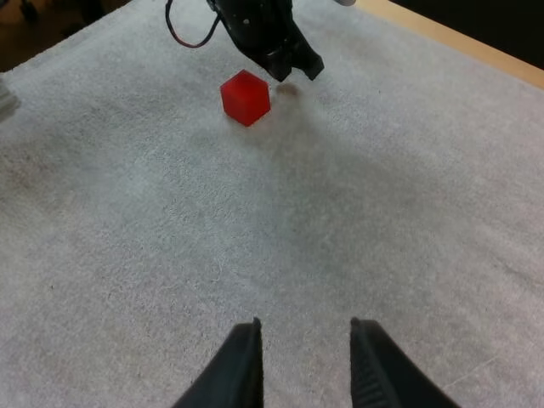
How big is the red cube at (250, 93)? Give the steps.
Actual span ≈ 6.1 cm
Endpoints: (225, 113), (266, 82)
Span in pixels = √((266 − 225)² + (113 − 82)²) = 51 px
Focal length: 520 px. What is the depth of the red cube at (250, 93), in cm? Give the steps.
Depth = focal length × actual span / span in pixels = 520 × 6.1 / 51 = 62.2 cm
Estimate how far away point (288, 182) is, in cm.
54.0
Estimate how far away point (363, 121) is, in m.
0.584
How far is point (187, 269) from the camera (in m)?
0.486
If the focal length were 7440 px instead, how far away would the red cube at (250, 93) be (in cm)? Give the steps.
Depth = focal length × actual span / span in pixels = 7440 × 6.1 / 51 = 889.9 cm
